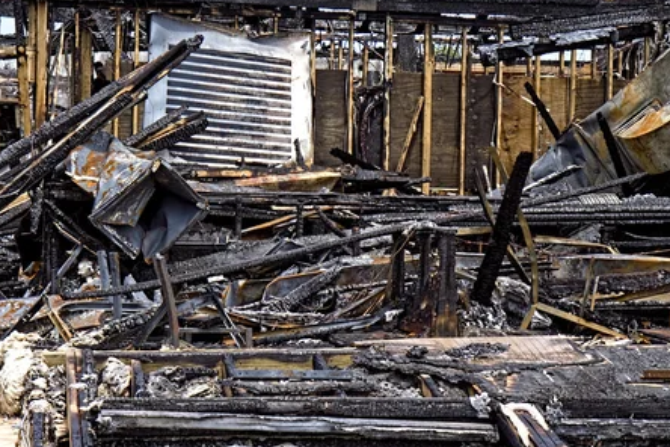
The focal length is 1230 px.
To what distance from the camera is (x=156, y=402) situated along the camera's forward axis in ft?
19.8

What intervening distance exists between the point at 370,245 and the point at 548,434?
239 inches

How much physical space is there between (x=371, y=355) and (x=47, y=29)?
10.5 meters

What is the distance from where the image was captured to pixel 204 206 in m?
9.90

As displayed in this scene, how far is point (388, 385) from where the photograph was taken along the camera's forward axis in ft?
22.2

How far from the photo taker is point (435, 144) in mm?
18366

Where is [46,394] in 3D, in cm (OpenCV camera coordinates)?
(-152, 90, 656)

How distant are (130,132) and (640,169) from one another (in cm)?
685

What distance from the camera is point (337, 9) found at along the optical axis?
56.3 feet

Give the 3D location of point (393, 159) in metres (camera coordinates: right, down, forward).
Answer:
(0.86, -0.95, 18.26)

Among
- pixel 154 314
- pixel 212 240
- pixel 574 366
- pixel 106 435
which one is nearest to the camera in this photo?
pixel 106 435

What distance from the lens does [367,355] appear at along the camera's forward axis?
7267 mm

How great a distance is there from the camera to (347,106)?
58.4 feet

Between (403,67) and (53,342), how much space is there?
1471 centimetres

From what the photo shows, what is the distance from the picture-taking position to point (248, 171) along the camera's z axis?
615 inches

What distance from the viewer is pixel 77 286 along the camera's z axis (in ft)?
36.2

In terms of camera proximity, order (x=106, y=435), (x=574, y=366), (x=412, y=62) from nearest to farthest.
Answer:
(x=106, y=435) < (x=574, y=366) < (x=412, y=62)

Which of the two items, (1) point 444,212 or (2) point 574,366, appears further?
(1) point 444,212

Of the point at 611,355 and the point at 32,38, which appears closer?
the point at 611,355

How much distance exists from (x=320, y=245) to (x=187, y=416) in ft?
13.4

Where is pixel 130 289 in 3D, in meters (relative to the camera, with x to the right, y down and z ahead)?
(-1.52, 0.49, 9.23)

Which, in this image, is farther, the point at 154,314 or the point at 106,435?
the point at 154,314

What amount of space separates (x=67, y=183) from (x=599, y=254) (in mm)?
5071
